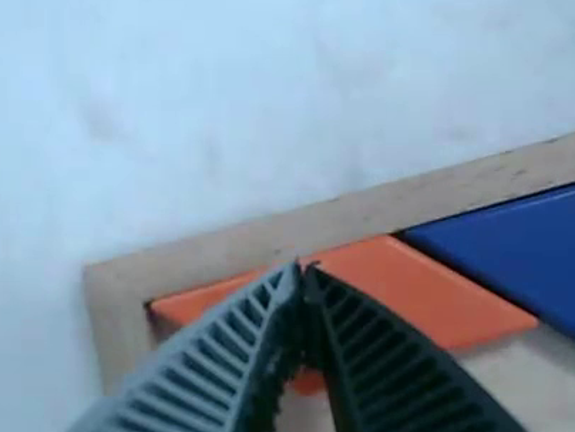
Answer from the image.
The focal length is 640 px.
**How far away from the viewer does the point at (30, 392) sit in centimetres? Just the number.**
13.2

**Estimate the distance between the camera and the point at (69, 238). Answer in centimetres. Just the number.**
13.4

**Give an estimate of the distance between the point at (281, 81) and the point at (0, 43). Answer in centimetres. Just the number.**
5.8

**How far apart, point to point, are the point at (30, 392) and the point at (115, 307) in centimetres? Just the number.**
2.3

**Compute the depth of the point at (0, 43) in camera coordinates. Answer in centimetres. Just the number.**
13.7

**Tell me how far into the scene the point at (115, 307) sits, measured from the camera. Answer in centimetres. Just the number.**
12.9

